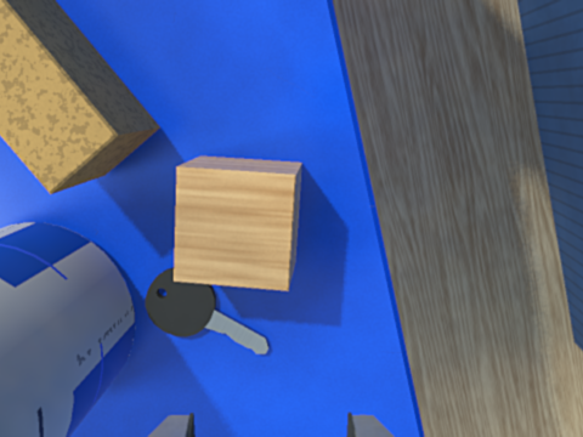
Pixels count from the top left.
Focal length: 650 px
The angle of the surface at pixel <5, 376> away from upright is 0°.
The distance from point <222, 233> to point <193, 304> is 5.1 centimeters.
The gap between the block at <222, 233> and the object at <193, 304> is 0.6 centimeters.
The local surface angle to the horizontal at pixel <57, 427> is 90°.
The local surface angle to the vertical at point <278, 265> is 90°.
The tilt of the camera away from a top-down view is 11°.
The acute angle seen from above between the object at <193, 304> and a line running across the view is 38°.
